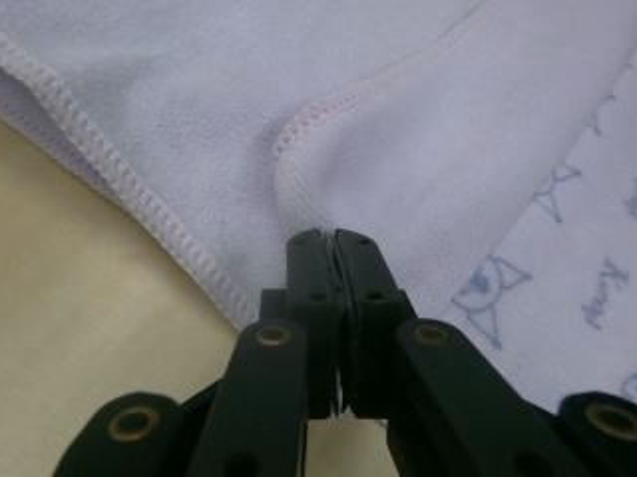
Measured from the camera, the closer of the point at (142, 60) and the towel at pixel (383, 179) is the point at (142, 60).
Measured from the camera, the closer of the point at (409, 140) and the point at (367, 207) is the point at (367, 207).
Measured from the camera, the closer of the point at (582, 261) and the point at (162, 34) is the point at (162, 34).
Measured from the camera, the closer of the point at (636, 384) and the point at (180, 390) is the point at (180, 390).
Straight-line distance, the point at (367, 207) to the towel at pixel (383, 179): 0.017 m.
